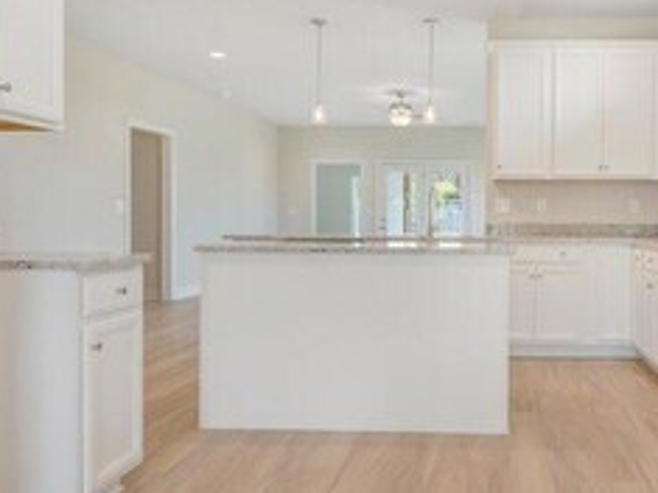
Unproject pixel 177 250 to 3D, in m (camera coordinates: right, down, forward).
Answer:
(-1.65, 0.03, 8.59)

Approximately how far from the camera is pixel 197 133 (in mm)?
8996

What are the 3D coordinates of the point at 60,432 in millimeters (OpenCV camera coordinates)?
(-827, 607, 2468)

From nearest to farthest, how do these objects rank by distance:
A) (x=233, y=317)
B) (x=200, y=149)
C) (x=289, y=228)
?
(x=233, y=317) → (x=200, y=149) → (x=289, y=228)

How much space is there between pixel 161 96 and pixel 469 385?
20.0 ft

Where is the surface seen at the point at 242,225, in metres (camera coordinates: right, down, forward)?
(-1.10, -0.34, 10.29)

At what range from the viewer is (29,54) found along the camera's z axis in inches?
106

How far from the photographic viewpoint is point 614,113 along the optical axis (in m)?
4.76

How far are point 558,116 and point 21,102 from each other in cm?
367

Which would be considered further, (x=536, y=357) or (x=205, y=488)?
(x=536, y=357)

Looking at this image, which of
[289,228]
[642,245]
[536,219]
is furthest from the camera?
[289,228]

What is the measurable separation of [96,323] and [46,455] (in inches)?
17.4

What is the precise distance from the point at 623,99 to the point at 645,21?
83 centimetres

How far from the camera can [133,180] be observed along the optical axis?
853cm

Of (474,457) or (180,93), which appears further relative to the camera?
(180,93)

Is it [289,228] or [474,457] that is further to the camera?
[289,228]

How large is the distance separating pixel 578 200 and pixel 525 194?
0.45m

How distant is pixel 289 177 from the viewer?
37.4 ft

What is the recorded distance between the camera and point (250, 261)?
3.46 metres

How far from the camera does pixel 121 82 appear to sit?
24.6ft

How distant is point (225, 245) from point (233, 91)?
5821mm

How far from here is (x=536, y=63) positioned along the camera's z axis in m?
4.90

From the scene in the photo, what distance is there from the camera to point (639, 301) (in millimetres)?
4408
